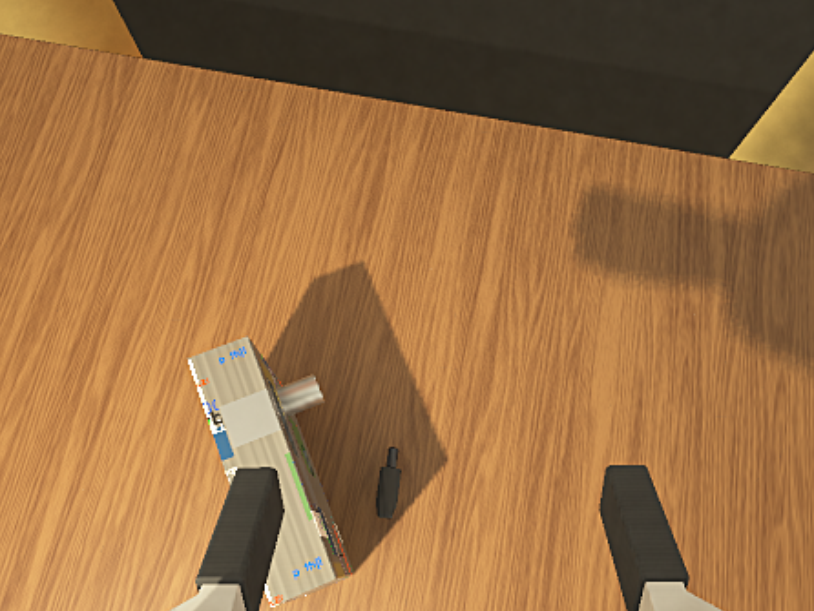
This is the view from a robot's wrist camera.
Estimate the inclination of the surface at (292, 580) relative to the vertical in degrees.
90
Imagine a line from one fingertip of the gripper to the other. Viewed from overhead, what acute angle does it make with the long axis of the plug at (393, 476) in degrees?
83
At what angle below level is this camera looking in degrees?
69
